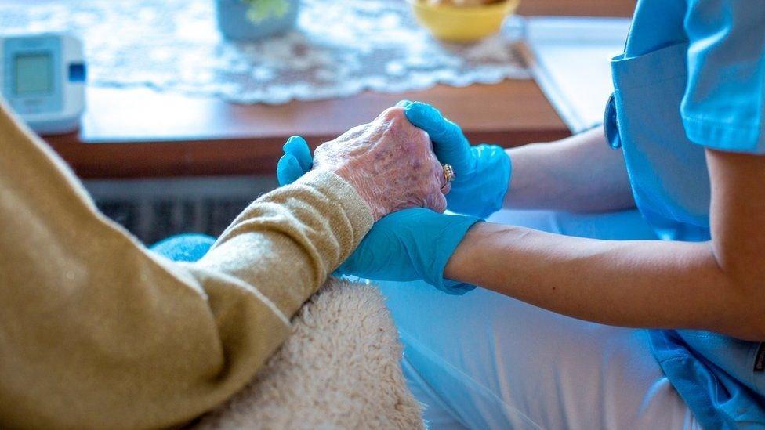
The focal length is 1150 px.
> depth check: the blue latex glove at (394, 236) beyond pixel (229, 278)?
yes
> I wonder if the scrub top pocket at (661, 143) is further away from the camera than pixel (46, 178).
yes
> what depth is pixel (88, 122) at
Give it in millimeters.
approximately 1574 millimeters
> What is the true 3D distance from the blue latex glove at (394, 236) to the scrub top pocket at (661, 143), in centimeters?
approximately 26.9 centimeters
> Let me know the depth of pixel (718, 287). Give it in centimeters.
approximately 99.0 centimeters
